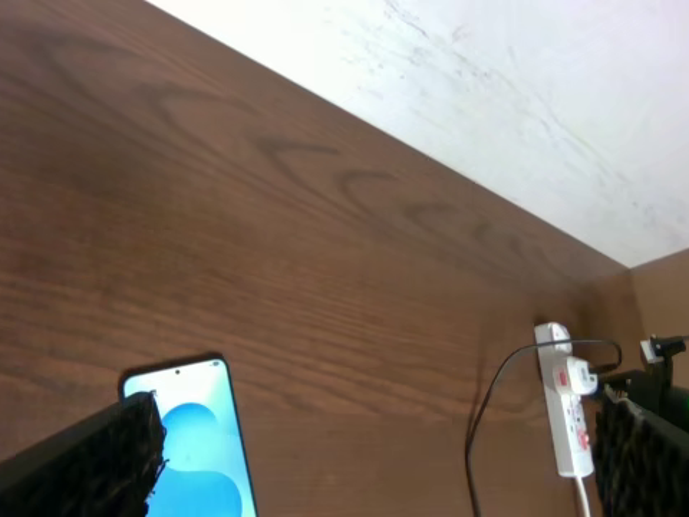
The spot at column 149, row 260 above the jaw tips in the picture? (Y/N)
Y
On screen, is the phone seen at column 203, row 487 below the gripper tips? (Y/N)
Y
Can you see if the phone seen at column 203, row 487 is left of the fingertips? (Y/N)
Y
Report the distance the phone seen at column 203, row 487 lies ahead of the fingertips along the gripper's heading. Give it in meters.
~0.143 meters
